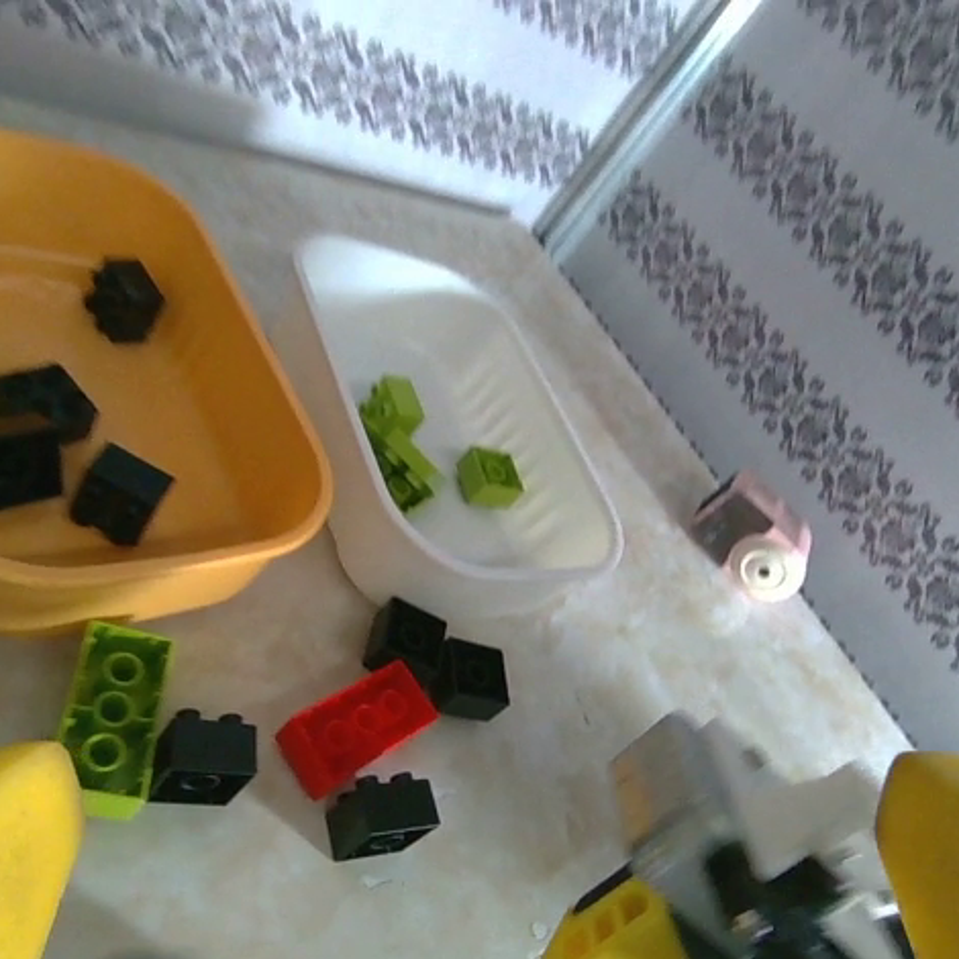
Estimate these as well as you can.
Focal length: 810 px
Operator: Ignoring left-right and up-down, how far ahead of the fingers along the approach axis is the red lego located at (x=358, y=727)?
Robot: Along where the gripper points, the separation between its tips and the red lego located at (x=358, y=727) is 0.185m.
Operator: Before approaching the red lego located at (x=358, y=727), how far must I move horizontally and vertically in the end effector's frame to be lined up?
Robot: To center the red lego located at (x=358, y=727) on the tool axis, the gripper moves 0.049m left and 0.158m down.
